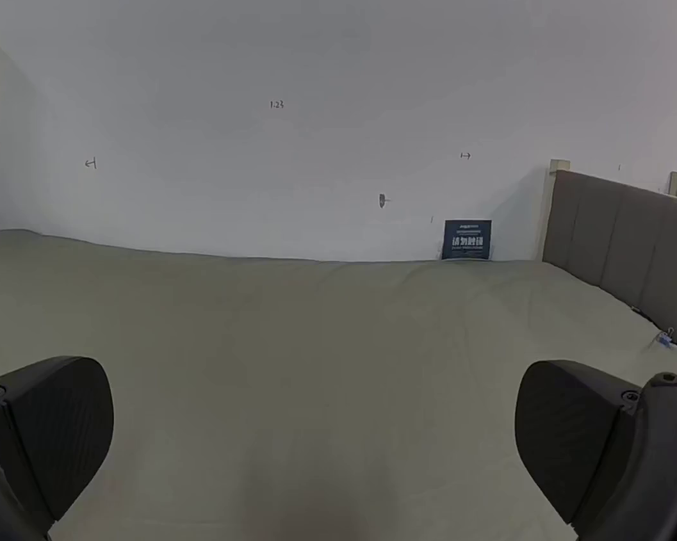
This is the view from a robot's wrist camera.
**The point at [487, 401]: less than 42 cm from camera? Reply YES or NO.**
NO.

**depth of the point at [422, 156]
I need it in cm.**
It's about 108.8 cm away.

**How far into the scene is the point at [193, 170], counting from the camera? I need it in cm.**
Around 103.8 cm.

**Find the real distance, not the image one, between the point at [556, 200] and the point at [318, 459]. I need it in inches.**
Just about 42.4 in.

